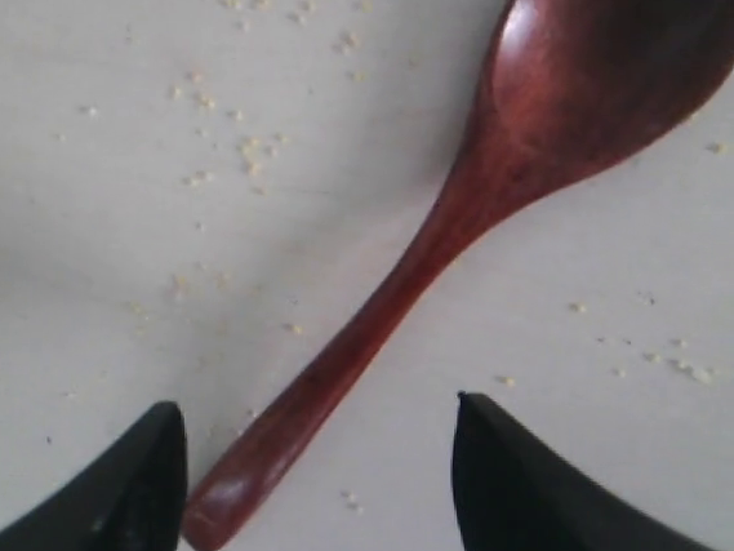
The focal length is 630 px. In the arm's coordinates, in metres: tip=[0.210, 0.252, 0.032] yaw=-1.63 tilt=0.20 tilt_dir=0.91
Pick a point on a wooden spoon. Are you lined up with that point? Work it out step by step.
Wooden spoon: at (592, 75)
Where the gripper would land: (335, 380)
Gap right in the image ~ 0.049 m
Gap up in the image ~ 0.070 m
Image right, in the arm's axes = (cos(yaw), sin(yaw)) = (cos(-1.63), sin(-1.63)) = (-0.059, -0.998)
Image up, in the arm's axes = (-sin(yaw), cos(yaw)) = (0.998, -0.059)
Move = gap right * image right + gap up * image up = 0.049 * (-0.059, -0.998) + 0.070 * (0.998, -0.059) = (0.067, -0.053) m
Target = tip + move = (0.210, 0.252) + (0.067, -0.053) = (0.277, 0.199) m
Length of the move = sqrt(0.067**2 + (-0.053)**2) = 0.085 m
Lined up (within 0.02 m)? 0.085 >= 0.02, so no
